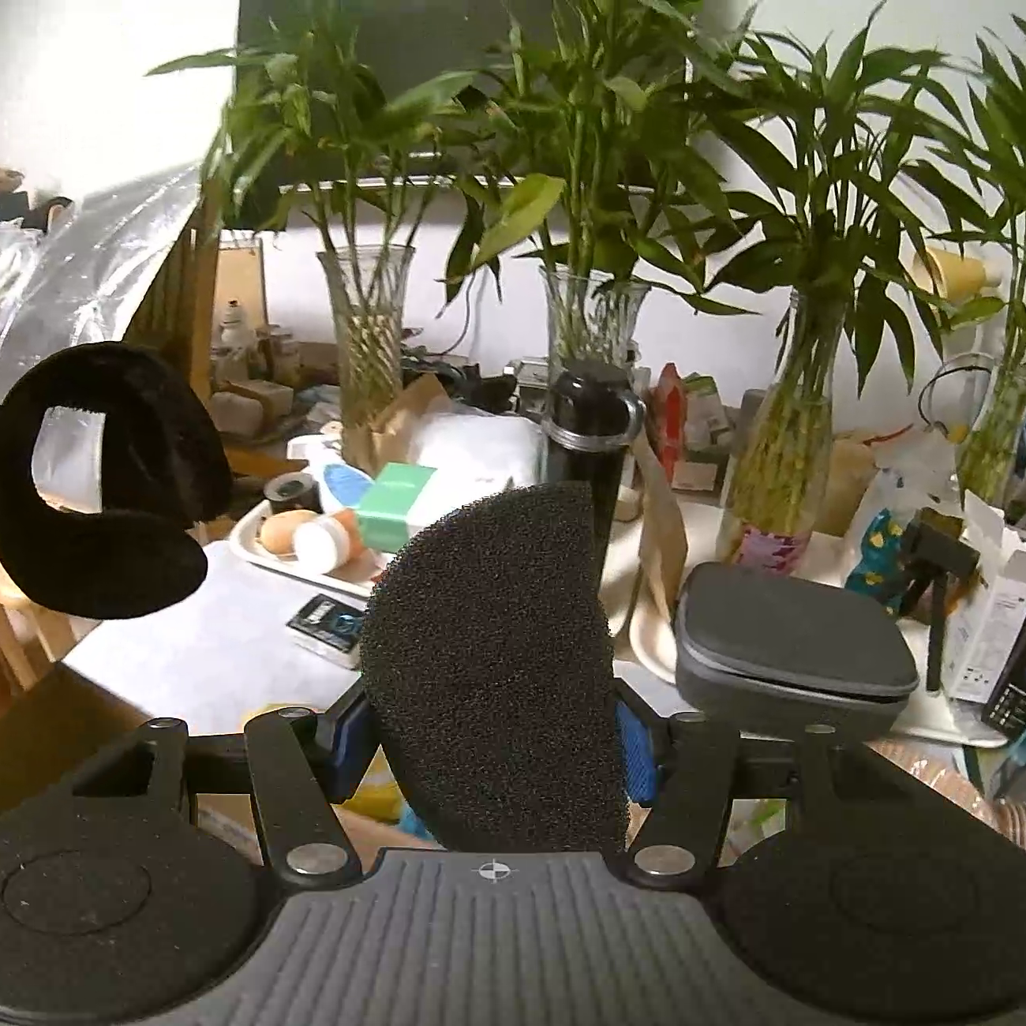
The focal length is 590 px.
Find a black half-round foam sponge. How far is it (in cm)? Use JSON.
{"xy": [492, 663], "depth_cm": 10.5}
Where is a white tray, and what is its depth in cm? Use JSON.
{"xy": [263, 544], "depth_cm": 59.4}
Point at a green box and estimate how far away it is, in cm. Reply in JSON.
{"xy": [394, 505], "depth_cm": 55.0}
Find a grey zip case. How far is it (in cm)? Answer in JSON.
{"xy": [793, 640], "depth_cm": 42.2}
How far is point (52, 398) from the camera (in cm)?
22.2
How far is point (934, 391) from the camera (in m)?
0.81
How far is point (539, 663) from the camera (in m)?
0.10
